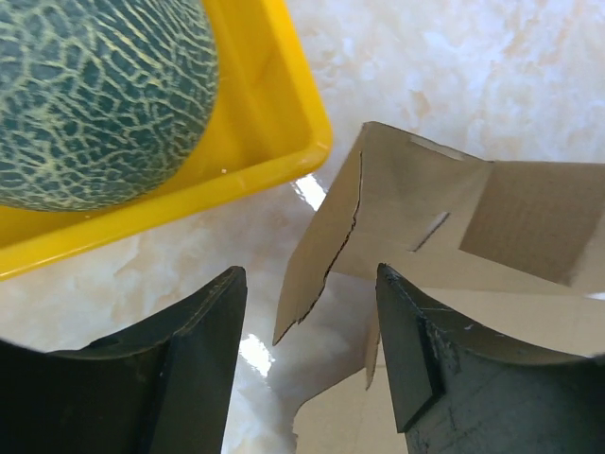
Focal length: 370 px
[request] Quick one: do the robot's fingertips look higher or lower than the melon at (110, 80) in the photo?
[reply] The robot's fingertips are lower in the photo.
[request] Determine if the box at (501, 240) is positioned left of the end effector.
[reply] No
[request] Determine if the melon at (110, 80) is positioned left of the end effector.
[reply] Yes
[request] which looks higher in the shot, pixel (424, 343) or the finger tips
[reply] The finger tips are higher in the shot.
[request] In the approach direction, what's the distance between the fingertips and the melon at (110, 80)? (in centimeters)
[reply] Roughly 1.7 centimeters ahead of the tips.
